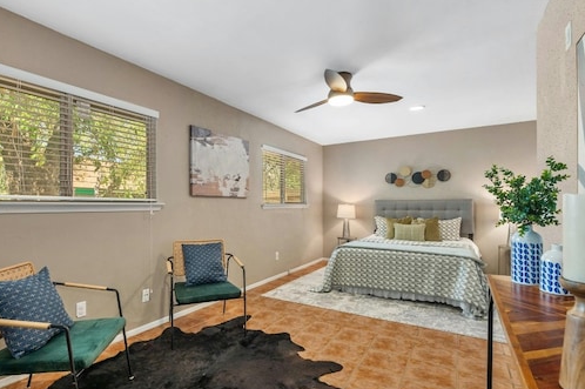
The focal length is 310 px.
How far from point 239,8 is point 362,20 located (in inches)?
34.5

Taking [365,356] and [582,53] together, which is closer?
[582,53]

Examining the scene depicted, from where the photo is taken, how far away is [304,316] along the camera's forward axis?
3296mm

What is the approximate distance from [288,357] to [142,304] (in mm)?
1484

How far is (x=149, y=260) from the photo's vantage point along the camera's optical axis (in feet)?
9.52

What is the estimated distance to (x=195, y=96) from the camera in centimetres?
349

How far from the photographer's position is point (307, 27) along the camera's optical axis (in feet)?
7.76

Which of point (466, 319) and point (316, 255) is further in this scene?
point (316, 255)

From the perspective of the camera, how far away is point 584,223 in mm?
753

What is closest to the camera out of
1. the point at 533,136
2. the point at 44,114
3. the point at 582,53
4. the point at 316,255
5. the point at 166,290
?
the point at 582,53

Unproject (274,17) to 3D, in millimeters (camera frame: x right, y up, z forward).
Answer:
(-139, 1242, 2224)

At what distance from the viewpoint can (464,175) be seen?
18.4 ft

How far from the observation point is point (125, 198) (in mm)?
2717

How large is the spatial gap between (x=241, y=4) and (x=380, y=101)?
1.73 m

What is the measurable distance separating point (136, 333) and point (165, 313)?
0.34 m

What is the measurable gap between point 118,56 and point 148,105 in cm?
47

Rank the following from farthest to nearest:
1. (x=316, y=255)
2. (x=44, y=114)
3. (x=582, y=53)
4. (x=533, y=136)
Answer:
(x=316, y=255), (x=533, y=136), (x=44, y=114), (x=582, y=53)

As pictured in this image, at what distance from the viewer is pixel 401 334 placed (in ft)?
9.56

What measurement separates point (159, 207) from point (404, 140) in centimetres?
469

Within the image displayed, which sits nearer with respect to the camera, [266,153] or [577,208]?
[577,208]

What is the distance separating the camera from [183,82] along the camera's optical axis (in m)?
3.28

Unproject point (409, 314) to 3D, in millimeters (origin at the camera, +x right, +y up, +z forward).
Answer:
(1256, -1313, 3465)

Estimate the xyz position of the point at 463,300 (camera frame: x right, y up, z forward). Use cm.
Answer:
(182, -115, 349)
